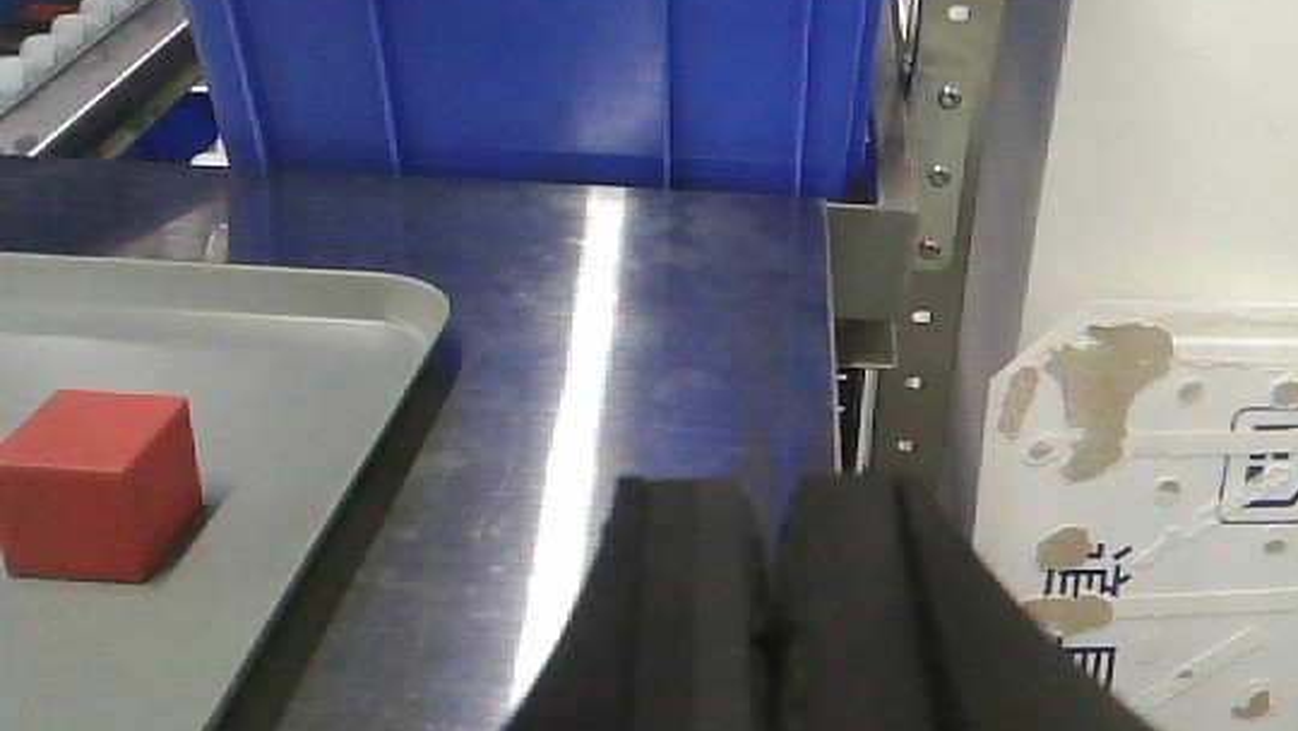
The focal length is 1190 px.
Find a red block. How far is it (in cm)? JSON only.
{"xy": [94, 486], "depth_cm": 30.1}
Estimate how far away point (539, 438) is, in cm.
38.5
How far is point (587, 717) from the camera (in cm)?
8.1
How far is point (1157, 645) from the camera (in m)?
0.95
